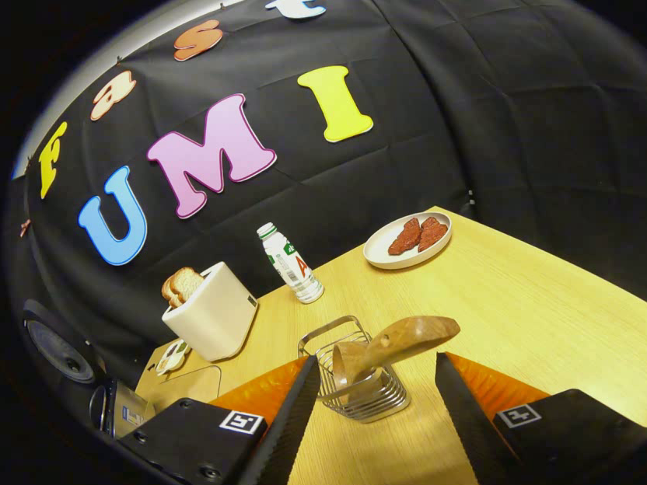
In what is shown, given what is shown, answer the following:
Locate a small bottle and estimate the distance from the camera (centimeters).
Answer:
(290, 265), 49.3 centimeters

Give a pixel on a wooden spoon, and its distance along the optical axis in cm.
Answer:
(411, 336), 10.4 cm

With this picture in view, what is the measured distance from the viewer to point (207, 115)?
63.1 cm

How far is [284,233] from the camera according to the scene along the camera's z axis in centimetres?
75.7

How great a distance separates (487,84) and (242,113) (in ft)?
2.495

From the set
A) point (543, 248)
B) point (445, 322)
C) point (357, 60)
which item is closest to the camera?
point (445, 322)

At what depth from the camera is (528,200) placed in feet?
1.837

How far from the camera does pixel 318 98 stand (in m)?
0.666

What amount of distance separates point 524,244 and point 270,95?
802 millimetres

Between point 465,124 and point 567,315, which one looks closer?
point 567,315

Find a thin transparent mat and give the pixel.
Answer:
(188, 385)

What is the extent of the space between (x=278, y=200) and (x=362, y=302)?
0.455 meters

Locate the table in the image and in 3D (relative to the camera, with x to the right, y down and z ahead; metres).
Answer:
(558, 326), at (0.238, 0.102, 0.157)

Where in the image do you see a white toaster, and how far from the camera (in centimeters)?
[211, 319], 44.7 centimeters

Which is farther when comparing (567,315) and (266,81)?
(266,81)

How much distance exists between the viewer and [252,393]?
0.311 feet

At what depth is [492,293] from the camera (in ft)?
0.865

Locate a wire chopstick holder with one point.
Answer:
(372, 403)

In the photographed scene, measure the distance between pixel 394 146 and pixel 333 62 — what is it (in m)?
0.411

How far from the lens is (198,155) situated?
2.170 ft

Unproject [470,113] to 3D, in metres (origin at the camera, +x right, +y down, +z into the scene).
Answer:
(0.447, -0.490, 0.601)

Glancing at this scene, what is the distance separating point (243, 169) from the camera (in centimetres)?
69.6

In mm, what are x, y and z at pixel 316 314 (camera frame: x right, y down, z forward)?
(-17, 155, 462)
